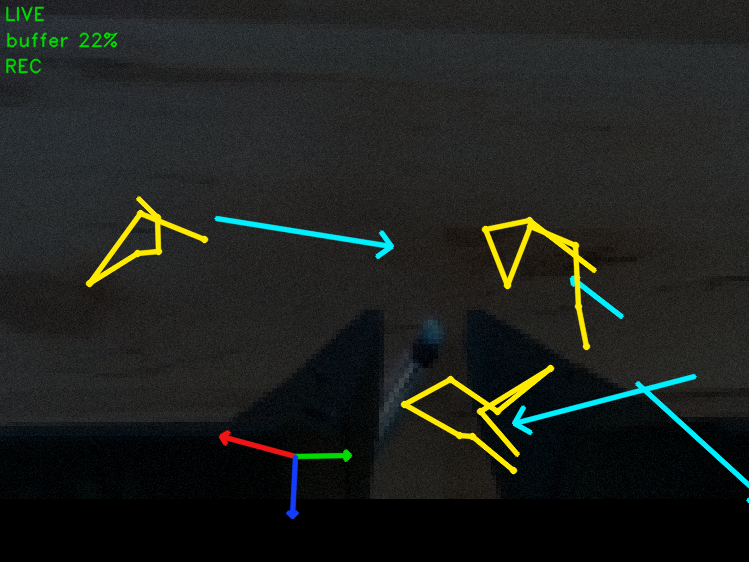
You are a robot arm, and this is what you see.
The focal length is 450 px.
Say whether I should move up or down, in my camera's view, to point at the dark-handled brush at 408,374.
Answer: down
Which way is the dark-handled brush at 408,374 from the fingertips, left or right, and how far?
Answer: left by 0.2 inches
